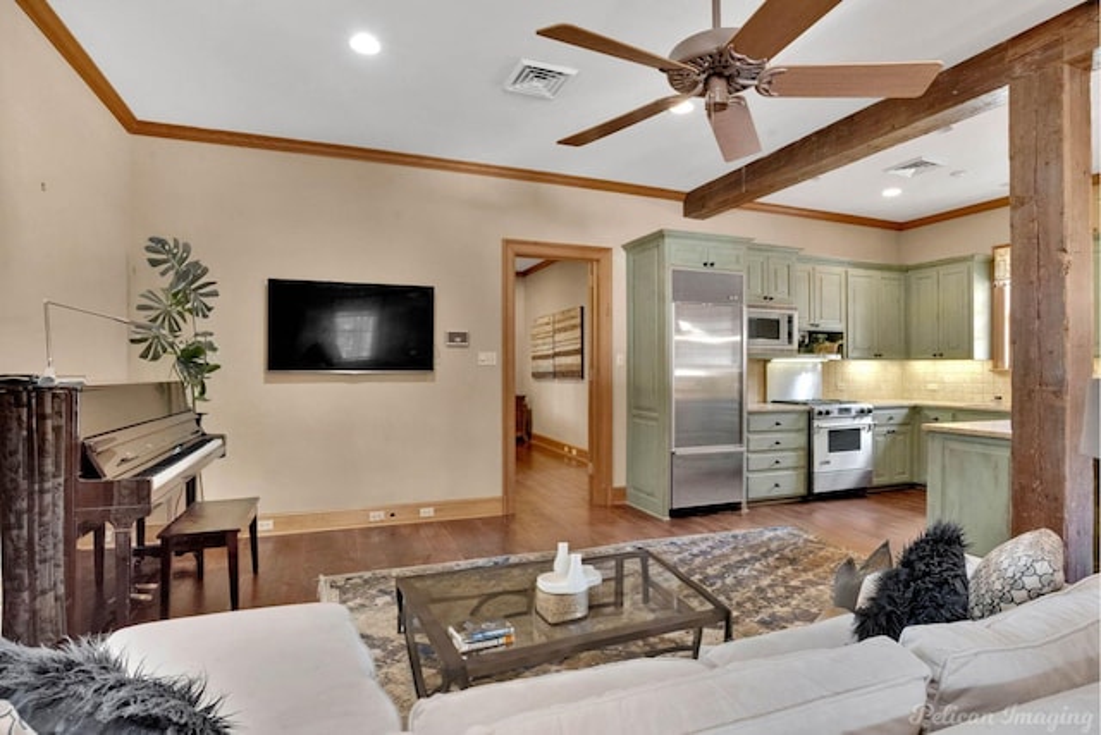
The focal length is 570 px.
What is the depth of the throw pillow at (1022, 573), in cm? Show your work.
Opposite edges: (969, 589), (1063, 553)
Actual span ≈ 23.4 cm
Span in the image = √((1063 - 969)² + (589 - 553)²) = 101 px
Depth = focal length · actual span / span in the image = 570 · 23.4 / 101 = 132.1 cm
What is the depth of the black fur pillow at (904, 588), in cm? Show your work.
Opposite edges: (938, 522), (938, 623)
Actual span ≈ 21.9 cm
Span in the image = 623 - 522 = 101 px
Depth = focal length · actual span / span in the image = 570 · 21.9 / 101 = 123.6 cm
